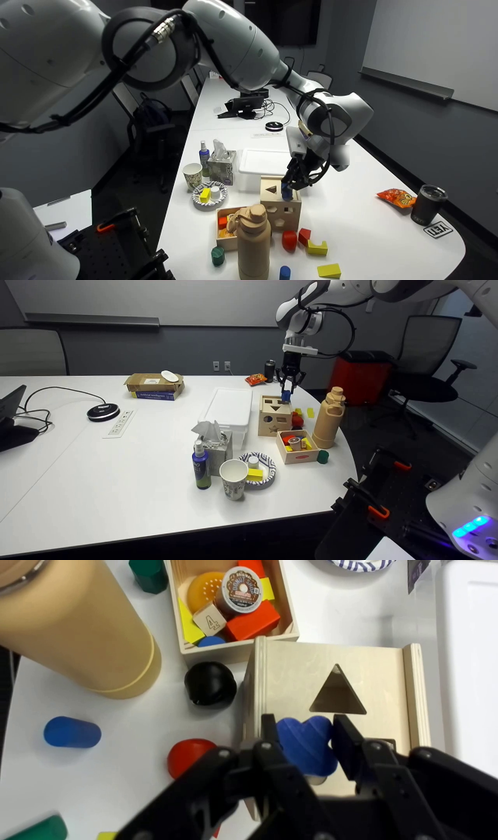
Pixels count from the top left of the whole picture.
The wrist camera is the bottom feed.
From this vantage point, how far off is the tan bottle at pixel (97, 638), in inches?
About 8.1 in.

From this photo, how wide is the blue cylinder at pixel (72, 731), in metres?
That'd be about 0.029 m.

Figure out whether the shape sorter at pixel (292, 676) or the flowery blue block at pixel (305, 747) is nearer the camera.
Pretty sure it's the flowery blue block.

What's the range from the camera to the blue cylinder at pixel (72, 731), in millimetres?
Looks like 274 mm.

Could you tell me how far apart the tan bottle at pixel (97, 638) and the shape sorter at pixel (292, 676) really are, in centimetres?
Best guess: 14.8 cm.

